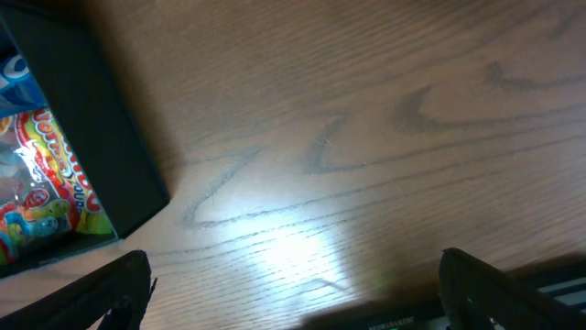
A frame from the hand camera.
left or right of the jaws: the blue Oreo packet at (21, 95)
Left
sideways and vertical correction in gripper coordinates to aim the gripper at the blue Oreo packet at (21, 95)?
Left: 8.9 in, up: 0.8 in
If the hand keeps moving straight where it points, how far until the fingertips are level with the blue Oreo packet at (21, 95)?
6.8 in
